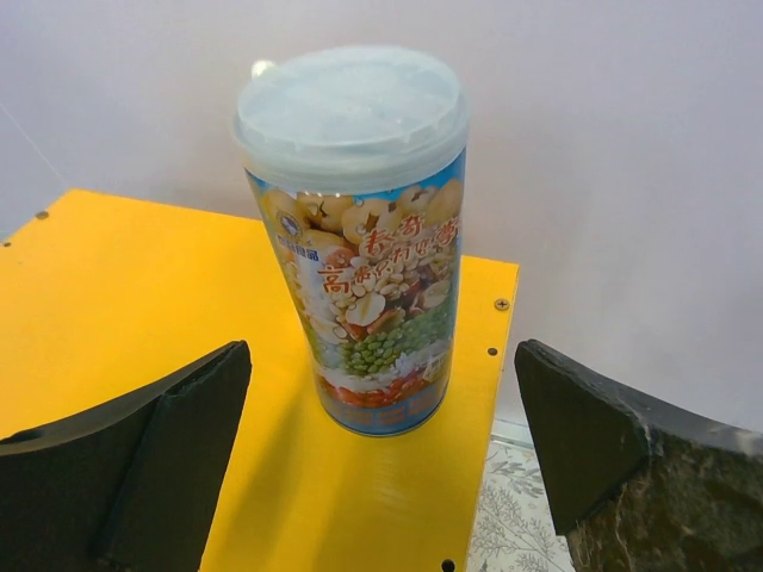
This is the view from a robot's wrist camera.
Based on this wrist cam shot, is the translucent lid left of where the TCP is now? Yes or no?
Answer:
Yes.
How much more forward travel do the fingers need to be level with the translucent lid? Give it in metres.
Answer:
Approximately 0.026 metres.
